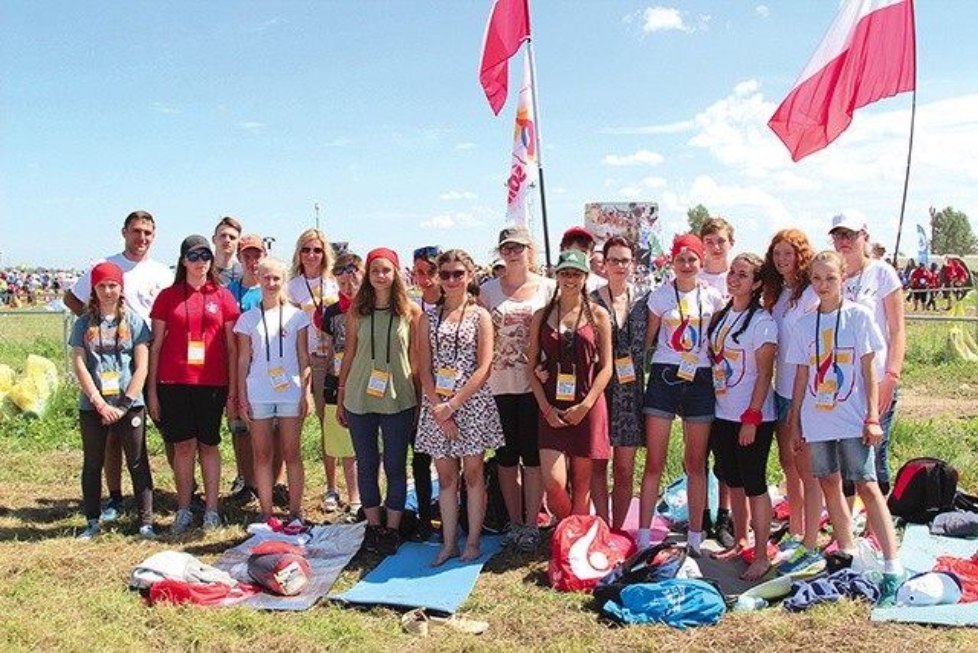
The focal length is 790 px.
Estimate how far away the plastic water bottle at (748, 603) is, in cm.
400.8
